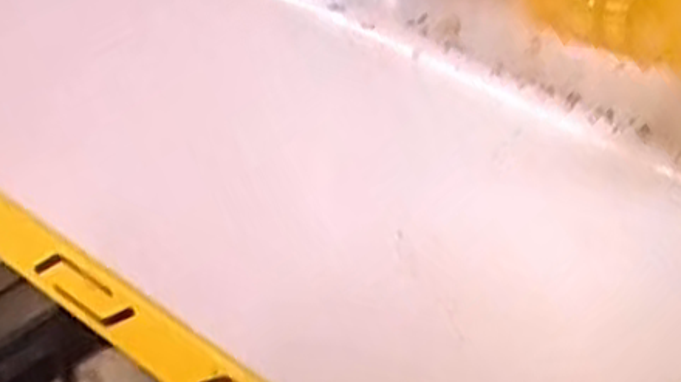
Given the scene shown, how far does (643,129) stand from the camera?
9.66 inches

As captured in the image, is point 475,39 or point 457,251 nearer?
point 475,39

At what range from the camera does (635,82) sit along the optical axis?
262 mm

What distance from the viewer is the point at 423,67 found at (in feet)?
0.909

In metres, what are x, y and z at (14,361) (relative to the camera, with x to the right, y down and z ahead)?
(-0.241, 0.126, 0.775)

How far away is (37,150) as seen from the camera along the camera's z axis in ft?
2.960

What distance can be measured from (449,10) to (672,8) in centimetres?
6.7

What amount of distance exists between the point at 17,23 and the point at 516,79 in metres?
0.536

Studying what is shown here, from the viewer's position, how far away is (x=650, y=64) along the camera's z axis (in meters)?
0.264

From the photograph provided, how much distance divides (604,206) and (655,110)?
28mm

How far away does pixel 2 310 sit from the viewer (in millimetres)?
791

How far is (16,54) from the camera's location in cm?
76.9

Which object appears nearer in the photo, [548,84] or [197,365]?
[548,84]

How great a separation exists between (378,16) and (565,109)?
0.207 ft

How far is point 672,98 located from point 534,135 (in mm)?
37

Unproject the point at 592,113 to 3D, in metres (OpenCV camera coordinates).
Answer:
(0.064, -0.020, 0.250)

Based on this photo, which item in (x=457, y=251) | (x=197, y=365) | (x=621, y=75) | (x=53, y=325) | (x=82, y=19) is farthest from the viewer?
(x=53, y=325)

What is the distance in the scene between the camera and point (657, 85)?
0.855 feet

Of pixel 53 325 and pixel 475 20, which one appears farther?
pixel 53 325

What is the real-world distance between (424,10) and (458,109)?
3.5 cm

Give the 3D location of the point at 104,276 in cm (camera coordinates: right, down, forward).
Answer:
(-11.2, 4.0, 49.1)

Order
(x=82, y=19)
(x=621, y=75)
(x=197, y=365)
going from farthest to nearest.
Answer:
1. (x=82, y=19)
2. (x=197, y=365)
3. (x=621, y=75)

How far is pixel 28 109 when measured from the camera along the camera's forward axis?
84.8cm
